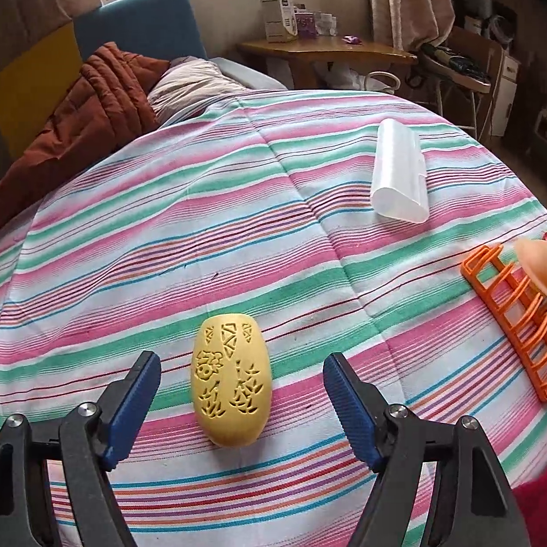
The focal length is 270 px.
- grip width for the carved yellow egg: 4.0 cm.
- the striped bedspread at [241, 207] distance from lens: 23.0 cm.
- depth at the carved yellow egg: 12.6 cm.
